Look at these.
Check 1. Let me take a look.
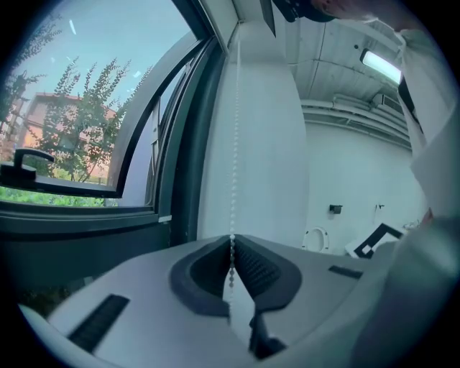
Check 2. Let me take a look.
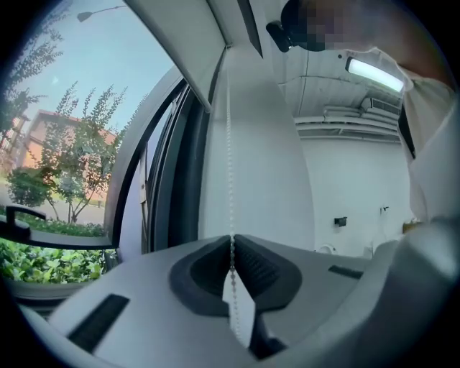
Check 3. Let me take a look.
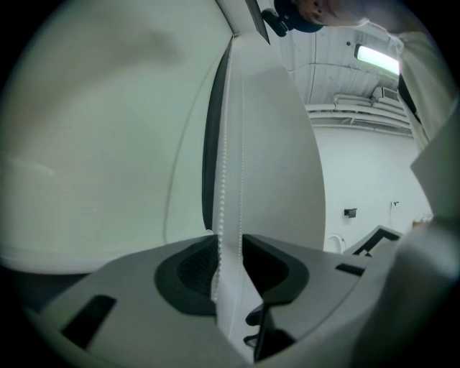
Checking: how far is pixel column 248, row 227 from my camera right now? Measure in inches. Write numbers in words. eight inches
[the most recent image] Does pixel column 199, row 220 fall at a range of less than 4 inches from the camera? no
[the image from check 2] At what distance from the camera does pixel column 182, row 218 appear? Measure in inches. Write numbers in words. eight inches
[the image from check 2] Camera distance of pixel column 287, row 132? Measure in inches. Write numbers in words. nine inches
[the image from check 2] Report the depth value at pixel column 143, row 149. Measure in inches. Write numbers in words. eleven inches
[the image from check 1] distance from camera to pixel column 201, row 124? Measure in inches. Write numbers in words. nine inches
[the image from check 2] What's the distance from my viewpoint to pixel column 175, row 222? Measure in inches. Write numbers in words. eight inches
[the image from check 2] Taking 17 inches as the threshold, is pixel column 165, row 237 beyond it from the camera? no
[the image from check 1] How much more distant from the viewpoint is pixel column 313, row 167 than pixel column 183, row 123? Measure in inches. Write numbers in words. fifty inches
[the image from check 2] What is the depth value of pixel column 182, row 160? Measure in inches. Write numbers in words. nine inches
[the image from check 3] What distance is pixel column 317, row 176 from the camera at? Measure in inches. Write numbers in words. seven inches
